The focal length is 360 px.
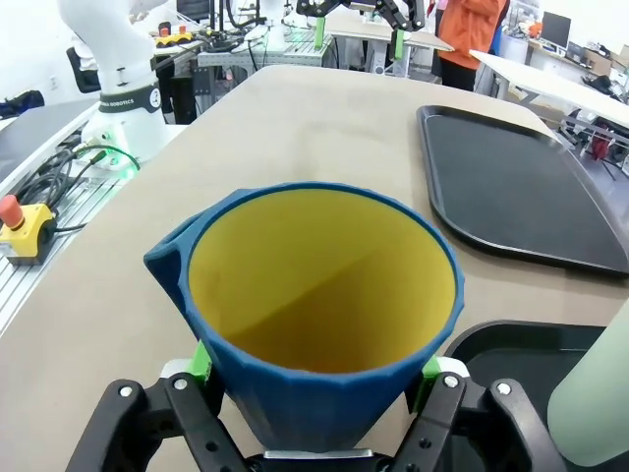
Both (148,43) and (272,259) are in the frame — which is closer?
(272,259)

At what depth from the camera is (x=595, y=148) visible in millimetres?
2666

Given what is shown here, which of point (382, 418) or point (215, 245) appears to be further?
point (382, 418)

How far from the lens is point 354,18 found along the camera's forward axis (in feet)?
6.031

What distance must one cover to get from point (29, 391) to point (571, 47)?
4.786 m

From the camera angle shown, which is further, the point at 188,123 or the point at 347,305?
the point at 188,123

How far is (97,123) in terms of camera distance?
0.556 metres

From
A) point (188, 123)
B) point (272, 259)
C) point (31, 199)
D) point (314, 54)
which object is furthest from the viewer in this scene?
point (188, 123)

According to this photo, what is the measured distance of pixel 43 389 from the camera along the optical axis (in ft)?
0.539

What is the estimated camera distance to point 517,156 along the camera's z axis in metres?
0.434

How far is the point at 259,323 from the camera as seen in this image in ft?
0.469

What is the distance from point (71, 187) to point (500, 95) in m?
1.430

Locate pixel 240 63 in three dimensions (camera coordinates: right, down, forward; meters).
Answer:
(-0.349, -0.847, 1.492)

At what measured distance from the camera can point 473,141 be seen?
456mm

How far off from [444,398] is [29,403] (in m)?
0.233

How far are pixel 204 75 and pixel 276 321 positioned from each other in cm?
171.2

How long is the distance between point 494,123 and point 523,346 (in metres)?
0.432

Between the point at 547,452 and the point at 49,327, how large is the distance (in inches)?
11.10

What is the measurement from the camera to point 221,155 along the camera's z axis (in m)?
0.383

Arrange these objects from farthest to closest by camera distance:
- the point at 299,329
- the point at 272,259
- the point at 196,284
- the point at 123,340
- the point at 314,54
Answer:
1. the point at 314,54
2. the point at 123,340
3. the point at 299,329
4. the point at 272,259
5. the point at 196,284

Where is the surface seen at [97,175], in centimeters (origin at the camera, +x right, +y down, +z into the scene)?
(-41.3, -13.2, 58.1)

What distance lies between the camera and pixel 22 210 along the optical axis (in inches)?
15.44

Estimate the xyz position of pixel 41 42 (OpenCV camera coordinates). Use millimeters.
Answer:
(-2188, -1617, 1886)
